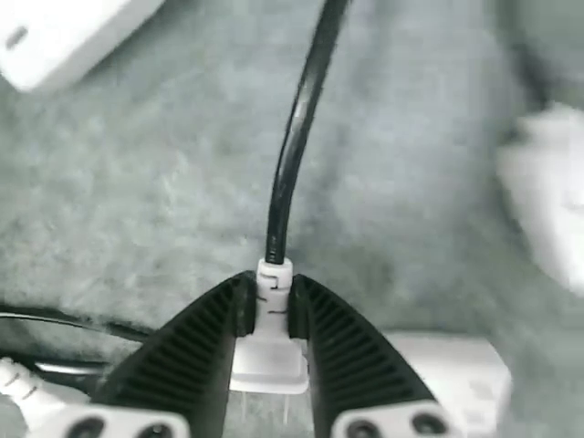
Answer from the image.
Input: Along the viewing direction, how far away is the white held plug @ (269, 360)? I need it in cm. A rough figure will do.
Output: about 14cm
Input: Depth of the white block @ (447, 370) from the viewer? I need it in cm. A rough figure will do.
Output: about 15cm
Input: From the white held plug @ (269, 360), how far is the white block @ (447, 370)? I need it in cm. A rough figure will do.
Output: about 7cm
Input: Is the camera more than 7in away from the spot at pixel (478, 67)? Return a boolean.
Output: false
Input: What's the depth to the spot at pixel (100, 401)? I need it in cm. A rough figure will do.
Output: about 8cm
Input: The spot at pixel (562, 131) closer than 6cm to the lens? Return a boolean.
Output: false
